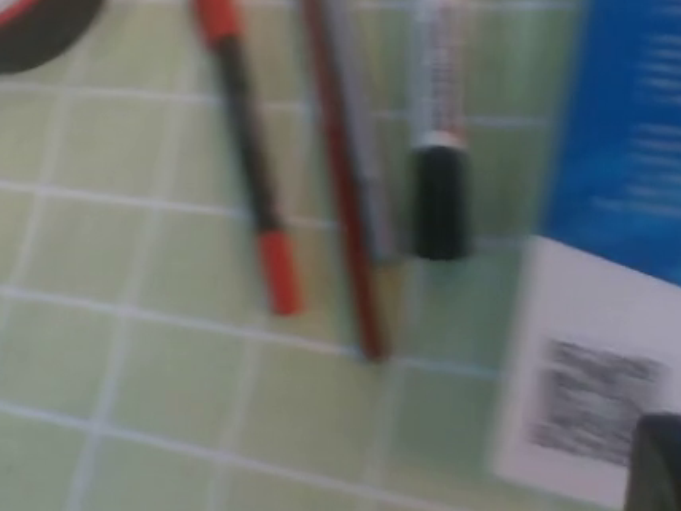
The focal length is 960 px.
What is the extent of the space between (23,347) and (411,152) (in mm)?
147

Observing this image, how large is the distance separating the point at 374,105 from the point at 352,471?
0.120 meters

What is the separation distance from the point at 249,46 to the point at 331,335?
0.111m

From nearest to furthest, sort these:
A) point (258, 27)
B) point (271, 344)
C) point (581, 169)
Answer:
1. point (581, 169)
2. point (271, 344)
3. point (258, 27)

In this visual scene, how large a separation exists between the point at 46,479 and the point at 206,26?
6.40 inches

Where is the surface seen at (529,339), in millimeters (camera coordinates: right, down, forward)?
(50, 22, 254)

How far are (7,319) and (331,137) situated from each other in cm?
12.9

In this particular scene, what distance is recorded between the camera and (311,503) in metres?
0.278

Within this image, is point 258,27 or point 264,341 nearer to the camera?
point 264,341

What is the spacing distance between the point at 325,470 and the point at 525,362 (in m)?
0.070

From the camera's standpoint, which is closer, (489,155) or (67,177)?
(489,155)

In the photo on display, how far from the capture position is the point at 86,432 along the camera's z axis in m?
0.309

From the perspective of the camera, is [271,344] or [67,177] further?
[67,177]

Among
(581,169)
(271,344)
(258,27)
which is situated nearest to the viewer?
(581,169)

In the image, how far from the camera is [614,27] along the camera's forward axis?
276 millimetres

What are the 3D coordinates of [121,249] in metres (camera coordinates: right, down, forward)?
(-0.075, -0.002, 0.329)

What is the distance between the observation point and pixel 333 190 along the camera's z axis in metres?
0.312

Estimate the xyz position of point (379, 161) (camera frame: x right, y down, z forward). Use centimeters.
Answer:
(1.2, -3.0, 31.1)

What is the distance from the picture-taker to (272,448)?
0.287 meters

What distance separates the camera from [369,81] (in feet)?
1.058

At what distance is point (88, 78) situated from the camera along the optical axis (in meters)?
0.358

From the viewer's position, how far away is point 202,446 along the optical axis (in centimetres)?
29.4

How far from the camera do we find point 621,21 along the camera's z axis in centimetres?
27.6
